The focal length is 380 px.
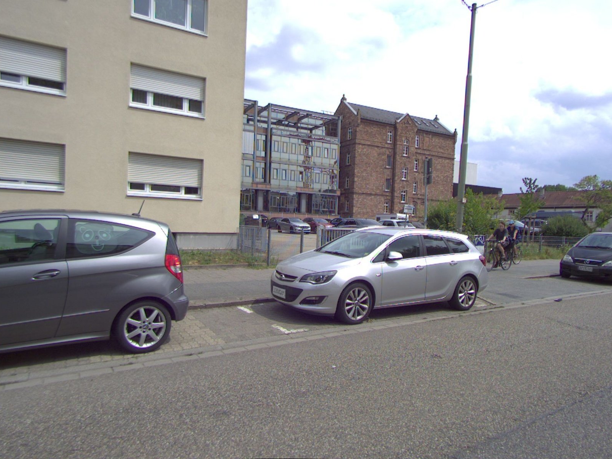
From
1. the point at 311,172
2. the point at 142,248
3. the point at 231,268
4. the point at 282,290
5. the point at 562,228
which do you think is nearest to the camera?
the point at 142,248

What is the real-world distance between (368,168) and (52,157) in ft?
181

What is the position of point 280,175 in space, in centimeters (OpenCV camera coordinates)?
(-375, -750, 5483)

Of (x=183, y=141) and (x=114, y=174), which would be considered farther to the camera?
(x=183, y=141)

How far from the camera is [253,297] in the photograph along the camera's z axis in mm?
7132

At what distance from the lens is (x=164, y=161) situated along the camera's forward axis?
12672 mm

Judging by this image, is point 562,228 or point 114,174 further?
point 562,228

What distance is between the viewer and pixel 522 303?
8.10 m

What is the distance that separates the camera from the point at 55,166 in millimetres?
11061

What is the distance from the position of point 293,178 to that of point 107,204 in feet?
147

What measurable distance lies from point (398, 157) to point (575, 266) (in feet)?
178

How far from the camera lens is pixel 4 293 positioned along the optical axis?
3.46 metres

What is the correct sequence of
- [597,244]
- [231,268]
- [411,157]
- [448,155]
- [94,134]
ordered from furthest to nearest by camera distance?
[448,155] → [411,157] → [597,244] → [94,134] → [231,268]

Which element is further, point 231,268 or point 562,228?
point 562,228

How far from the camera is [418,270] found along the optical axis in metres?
6.66

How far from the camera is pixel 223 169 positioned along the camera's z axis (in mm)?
13614

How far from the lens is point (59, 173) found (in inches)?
437

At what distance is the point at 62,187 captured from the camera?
11.0 metres

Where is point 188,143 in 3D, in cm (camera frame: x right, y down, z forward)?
(-409, -288, 1290)

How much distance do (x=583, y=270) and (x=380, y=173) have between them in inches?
2076

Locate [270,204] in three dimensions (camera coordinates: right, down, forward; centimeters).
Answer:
(-521, -350, 5454)

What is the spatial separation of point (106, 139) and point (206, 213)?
393 cm

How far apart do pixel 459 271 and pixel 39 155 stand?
38.5 feet
